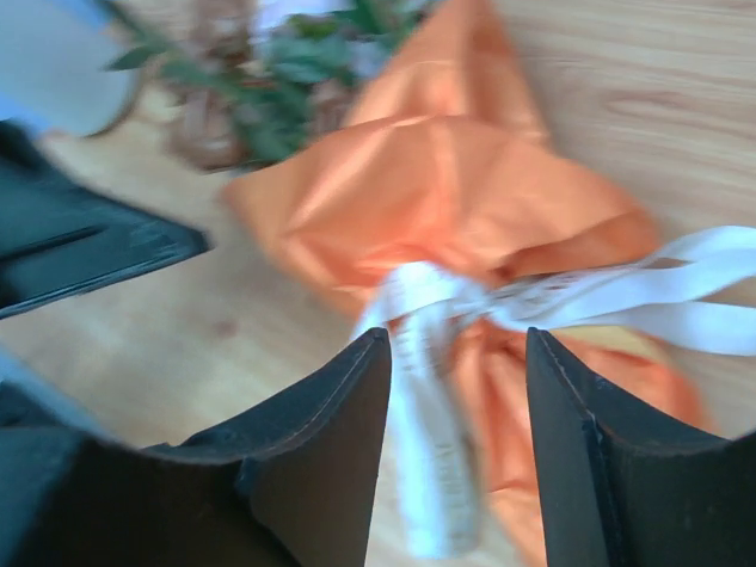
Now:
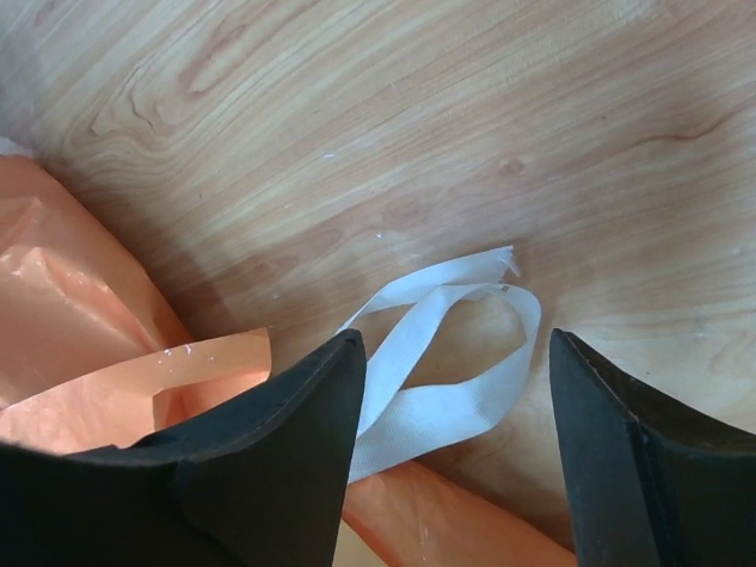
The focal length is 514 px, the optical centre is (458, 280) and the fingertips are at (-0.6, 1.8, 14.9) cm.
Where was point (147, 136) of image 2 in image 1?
[552, 99]
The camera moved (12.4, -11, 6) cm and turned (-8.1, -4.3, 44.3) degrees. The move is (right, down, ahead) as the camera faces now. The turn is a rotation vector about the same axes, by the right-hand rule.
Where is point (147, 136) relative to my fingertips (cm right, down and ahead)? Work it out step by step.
In image 1: (552, 99)
Lens distortion: small
With the camera's turn undone = (552, 99) rotated by (8.1, 4.3, -44.3) degrees = (403, -13)
Parallax in x = 403 - 147 = 256 px
Pixels from centre = 403 - 458 = -55 px
Depth = (focal length * move right - pixels from centre * move ahead) / parallax = (514 * 12.4 - (-55) * 6) / 256 = (6373.6 - (-330)) / 256 = 6703.6 / 256 = 26.2 cm
Right of the camera ~ -16.0 cm
Down from the camera ~ -7.4 cm
From the fingertips = (right, down, depth) - fingertips = (-16.0, -7.4, 26.2) - (-0.6, 1.8, 14.9) = (-15.4, -9.2, 11.3) cm
Would the fingertips close on that exact spot? no
